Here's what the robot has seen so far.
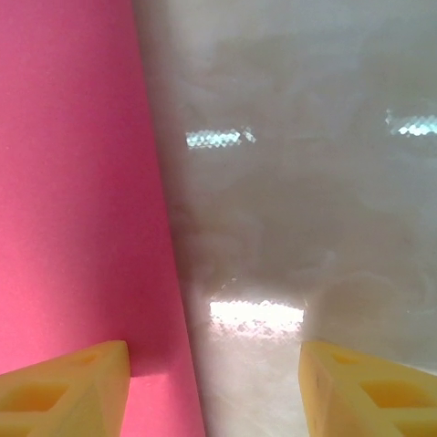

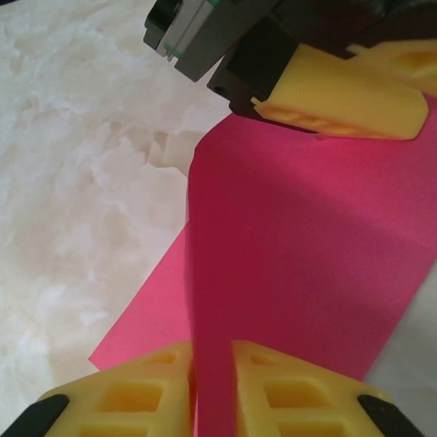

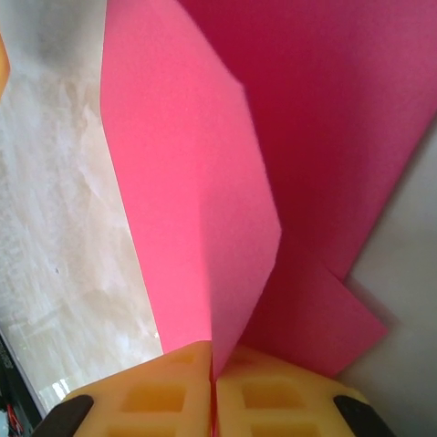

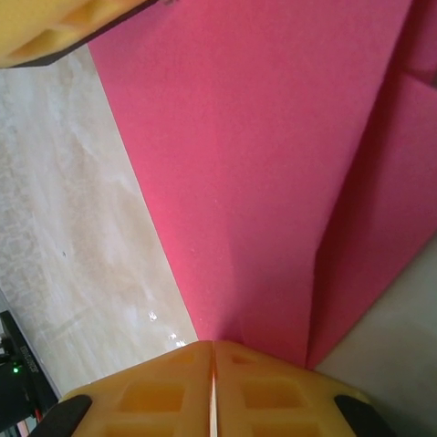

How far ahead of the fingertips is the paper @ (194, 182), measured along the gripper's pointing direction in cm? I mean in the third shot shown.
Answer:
1.6 cm.
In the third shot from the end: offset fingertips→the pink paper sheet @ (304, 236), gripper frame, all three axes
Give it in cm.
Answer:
3.5 cm to the right, 0.6 cm up, 5.5 cm forward.
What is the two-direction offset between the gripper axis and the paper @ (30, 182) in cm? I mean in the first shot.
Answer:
4.4 cm to the left, 4.4 cm up.
